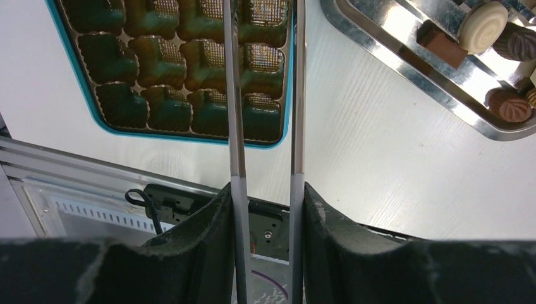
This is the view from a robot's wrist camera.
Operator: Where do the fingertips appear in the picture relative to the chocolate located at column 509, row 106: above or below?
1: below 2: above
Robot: 1
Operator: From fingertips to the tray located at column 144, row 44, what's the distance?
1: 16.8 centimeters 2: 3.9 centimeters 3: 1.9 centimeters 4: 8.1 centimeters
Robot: 1
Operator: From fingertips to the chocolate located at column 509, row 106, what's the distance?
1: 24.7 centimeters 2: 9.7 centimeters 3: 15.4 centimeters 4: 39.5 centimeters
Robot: 1
